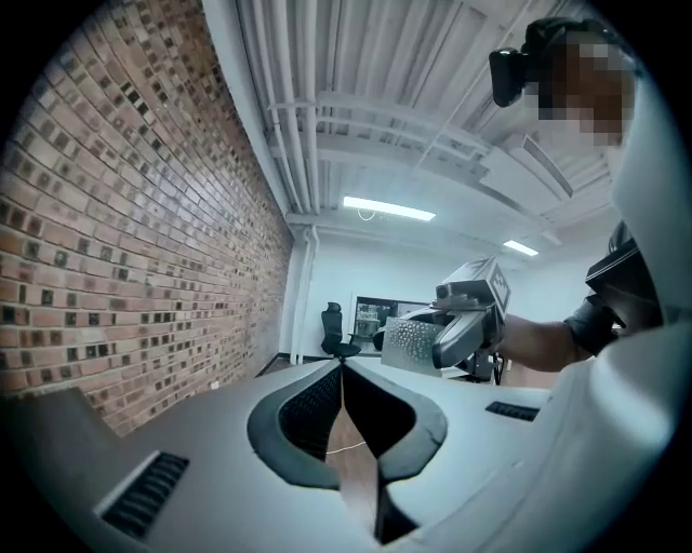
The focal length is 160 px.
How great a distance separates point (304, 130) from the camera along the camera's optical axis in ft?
3.574

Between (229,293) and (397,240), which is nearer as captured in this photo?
(229,293)

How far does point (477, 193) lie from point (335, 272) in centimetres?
249.4

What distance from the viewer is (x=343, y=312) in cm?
291.8

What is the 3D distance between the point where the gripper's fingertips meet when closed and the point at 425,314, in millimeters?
156

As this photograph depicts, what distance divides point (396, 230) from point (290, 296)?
2.244 meters

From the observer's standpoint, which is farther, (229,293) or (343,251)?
(343,251)

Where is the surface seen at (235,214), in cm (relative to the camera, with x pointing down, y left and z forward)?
(-49.1, 85.6, 111.2)

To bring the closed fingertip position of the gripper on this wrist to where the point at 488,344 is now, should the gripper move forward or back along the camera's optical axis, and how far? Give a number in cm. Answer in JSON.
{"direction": "forward", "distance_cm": 4.5}

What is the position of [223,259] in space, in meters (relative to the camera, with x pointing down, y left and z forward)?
(-0.124, 0.899, 1.062)

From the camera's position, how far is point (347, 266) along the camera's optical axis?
3.020 metres

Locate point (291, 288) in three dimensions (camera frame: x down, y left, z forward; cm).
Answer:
(23.8, 97.2, 297.0)

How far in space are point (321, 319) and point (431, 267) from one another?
2.527 m

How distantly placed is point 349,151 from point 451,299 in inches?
69.88

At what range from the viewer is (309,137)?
3.714 feet

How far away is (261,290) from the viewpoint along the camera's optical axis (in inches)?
72.98

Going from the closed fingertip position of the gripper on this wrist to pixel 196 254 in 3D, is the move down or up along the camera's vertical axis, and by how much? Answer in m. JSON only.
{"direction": "up", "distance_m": 0.184}

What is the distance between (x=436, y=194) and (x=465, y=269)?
8.385 ft

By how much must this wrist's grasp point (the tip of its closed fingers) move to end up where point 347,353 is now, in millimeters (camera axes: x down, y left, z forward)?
(1188, -60, 2352)

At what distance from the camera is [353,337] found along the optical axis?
284.2 centimetres

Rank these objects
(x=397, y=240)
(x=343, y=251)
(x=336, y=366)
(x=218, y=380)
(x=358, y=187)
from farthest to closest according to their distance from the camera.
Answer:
(x=343, y=251)
(x=397, y=240)
(x=358, y=187)
(x=218, y=380)
(x=336, y=366)

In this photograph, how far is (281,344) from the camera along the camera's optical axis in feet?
9.279

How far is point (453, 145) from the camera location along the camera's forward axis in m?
1.171

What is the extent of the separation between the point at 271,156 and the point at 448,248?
330.2 centimetres

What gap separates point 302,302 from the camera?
2760 mm

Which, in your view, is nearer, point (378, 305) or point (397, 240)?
point (397, 240)

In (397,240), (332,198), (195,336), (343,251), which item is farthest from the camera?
(343,251)
